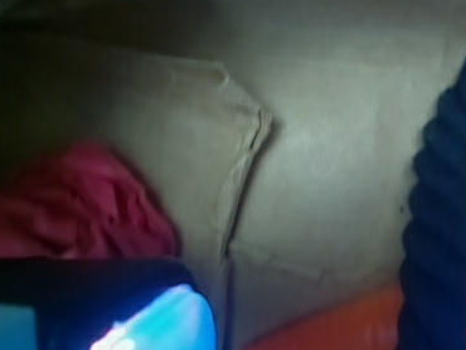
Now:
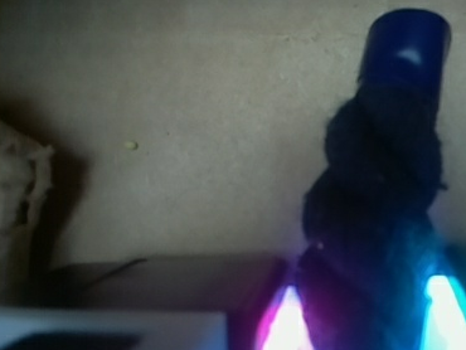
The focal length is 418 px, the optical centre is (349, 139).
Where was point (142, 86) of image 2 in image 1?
[311, 87]
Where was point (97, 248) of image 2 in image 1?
[277, 169]
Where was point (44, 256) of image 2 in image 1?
[247, 170]
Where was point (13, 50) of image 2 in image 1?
[241, 59]
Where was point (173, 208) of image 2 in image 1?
[320, 152]
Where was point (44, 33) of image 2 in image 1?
[260, 52]
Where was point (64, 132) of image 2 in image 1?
[267, 106]
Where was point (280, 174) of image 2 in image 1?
[377, 140]
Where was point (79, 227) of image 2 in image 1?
[269, 156]
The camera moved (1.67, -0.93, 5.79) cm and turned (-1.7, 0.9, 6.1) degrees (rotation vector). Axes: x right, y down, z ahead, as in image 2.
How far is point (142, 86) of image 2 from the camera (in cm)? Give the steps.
In image 1: (311, 87)
Lens distortion: small
Without the rotation = (311, 87) rotated by (1.7, -0.9, -6.1) degrees = (298, 79)
Parallax in x = 298 - 142 = 156 px
Pixels from centre = 298 - 349 = -51 px
Depth = (focal length * move right - pixels from centre * move ahead) / parallax = (418 * 1.67 - (-51) * 5.79) / 156 = (698.06 - (-295.29)) / 156 = 993.35 / 156 = 6.4 cm
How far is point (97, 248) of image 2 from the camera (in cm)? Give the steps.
In image 1: (277, 169)
Lens distortion: too large to triangulate
Depth ≈ 6.1 cm
